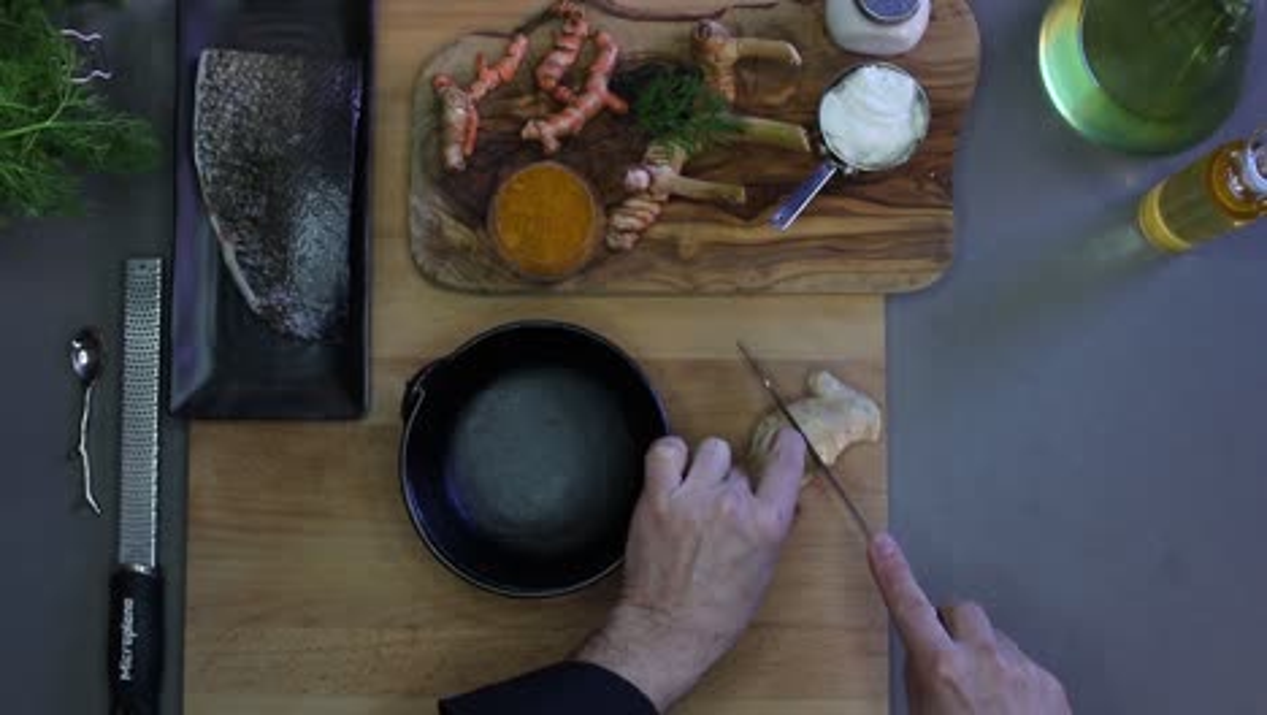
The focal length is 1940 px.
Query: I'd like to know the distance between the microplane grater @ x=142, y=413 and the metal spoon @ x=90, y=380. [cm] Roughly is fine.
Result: 5 centimetres.
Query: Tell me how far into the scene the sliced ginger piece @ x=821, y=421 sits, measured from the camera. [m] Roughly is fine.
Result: 1.25 metres.
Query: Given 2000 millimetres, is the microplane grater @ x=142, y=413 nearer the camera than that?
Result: Yes.
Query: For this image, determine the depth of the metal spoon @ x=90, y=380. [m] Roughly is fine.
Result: 1.29 metres.
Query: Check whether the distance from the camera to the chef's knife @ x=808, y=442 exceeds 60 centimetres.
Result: Yes.
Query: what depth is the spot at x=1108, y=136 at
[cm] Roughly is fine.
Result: 129 centimetres.
